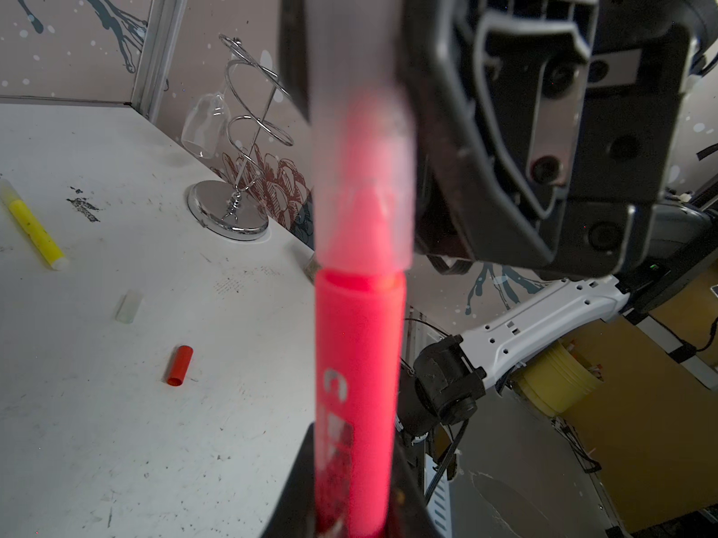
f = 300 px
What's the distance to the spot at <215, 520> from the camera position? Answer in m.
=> 0.261m, roughly.
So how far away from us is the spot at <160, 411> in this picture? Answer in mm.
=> It's roughly 288mm from the lens.
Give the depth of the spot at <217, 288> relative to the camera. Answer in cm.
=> 43.3cm, roughly.
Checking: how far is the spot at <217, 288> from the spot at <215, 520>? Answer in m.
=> They're about 0.260m apart.
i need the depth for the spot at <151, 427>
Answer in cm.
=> That's 27.6cm.
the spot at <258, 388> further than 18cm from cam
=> yes
